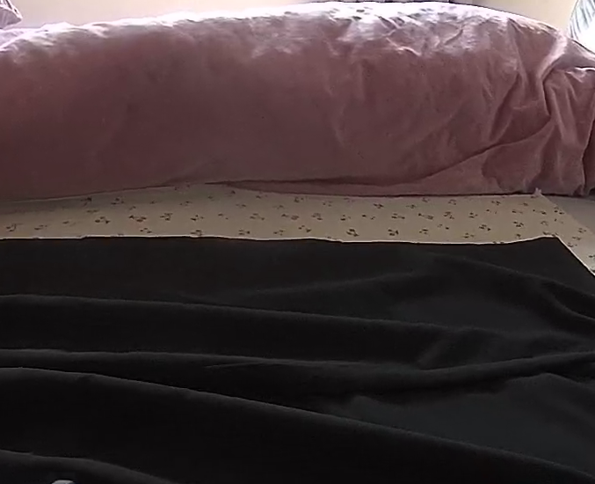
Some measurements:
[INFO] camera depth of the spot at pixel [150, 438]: 34.6 cm
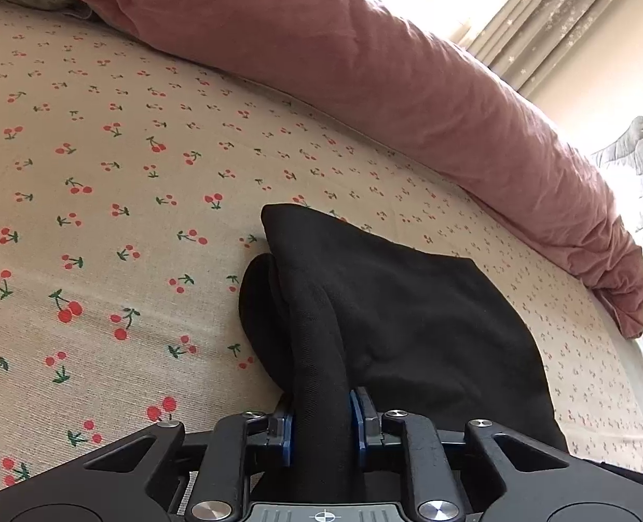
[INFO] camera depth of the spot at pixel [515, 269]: 51.6 cm
